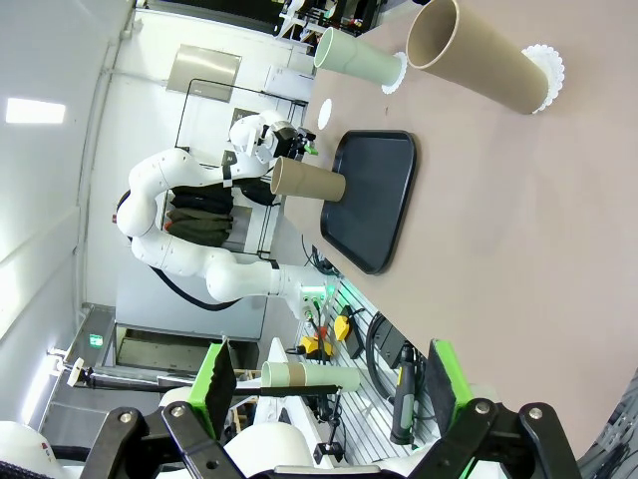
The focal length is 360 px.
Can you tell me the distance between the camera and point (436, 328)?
1.582 feet

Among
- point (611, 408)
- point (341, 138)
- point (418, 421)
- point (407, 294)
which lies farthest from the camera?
point (341, 138)

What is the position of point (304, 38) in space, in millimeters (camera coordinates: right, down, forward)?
(-155, -2094, 3144)

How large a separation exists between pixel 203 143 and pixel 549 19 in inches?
169.66

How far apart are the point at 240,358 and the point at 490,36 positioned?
512.6cm

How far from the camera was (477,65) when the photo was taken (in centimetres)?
29.4

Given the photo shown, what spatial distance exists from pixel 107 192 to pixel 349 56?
434.1 cm

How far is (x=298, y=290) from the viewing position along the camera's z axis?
113.4cm

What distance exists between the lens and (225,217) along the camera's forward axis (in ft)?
13.653

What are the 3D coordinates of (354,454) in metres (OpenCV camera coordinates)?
(0.092, 0.551, 0.874)

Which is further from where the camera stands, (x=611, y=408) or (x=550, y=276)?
(x=550, y=276)

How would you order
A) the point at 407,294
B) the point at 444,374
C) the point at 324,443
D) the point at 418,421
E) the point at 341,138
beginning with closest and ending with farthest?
the point at 444,374, the point at 407,294, the point at 418,421, the point at 341,138, the point at 324,443

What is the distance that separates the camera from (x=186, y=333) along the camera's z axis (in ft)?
14.606

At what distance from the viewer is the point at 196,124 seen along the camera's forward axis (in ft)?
13.244

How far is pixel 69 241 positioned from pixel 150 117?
1.762 meters

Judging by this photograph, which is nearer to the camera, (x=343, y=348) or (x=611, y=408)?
(x=611, y=408)

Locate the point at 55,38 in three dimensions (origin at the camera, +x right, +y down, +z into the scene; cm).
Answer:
(-225.9, -181.2, 208.1)

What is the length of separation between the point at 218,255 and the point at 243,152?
31.6 centimetres

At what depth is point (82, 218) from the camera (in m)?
3.788

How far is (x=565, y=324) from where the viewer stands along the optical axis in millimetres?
296

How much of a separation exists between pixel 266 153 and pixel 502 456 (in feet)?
3.048

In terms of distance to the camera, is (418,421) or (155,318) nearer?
(418,421)

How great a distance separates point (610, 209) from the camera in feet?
0.855
